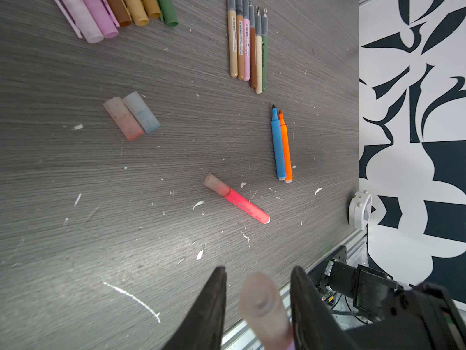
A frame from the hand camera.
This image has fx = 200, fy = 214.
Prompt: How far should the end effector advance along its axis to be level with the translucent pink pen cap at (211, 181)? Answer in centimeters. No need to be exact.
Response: 16

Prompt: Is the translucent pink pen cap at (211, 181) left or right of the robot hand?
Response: left

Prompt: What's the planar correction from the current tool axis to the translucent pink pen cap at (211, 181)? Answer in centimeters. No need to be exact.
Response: 5 left; 4 down

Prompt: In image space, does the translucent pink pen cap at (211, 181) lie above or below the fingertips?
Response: above

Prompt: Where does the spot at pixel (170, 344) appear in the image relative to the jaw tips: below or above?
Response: below

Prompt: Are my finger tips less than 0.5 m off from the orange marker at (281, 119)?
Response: yep

